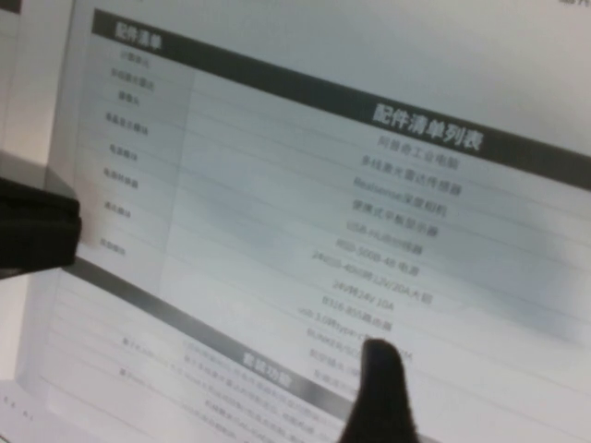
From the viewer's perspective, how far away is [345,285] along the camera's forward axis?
0.16 meters

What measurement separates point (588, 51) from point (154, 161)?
122 millimetres

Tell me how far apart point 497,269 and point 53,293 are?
0.498ft

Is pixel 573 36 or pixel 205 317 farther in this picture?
pixel 205 317

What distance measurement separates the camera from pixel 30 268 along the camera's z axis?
188 mm

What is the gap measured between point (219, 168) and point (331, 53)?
4.7 centimetres

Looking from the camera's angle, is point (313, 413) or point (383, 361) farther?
point (313, 413)

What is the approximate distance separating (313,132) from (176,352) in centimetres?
8.6

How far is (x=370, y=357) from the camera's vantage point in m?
0.11

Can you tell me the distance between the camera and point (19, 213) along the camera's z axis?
0.587 ft

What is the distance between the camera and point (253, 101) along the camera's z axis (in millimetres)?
158

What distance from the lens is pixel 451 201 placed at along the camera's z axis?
142mm

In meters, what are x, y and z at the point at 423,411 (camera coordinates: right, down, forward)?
(0.035, 0.048, 0.154)

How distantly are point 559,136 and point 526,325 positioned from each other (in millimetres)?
46

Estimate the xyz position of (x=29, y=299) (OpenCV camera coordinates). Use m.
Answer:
(-0.098, 0.024, 0.209)

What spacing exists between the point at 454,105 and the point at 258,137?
0.06 meters

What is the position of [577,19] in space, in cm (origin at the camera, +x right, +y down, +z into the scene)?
(6.3, -4.8, 12.5)

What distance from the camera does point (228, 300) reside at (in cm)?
17.3

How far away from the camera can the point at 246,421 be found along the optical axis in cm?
17.8

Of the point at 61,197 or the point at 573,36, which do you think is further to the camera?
the point at 61,197

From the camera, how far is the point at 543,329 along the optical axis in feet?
0.46
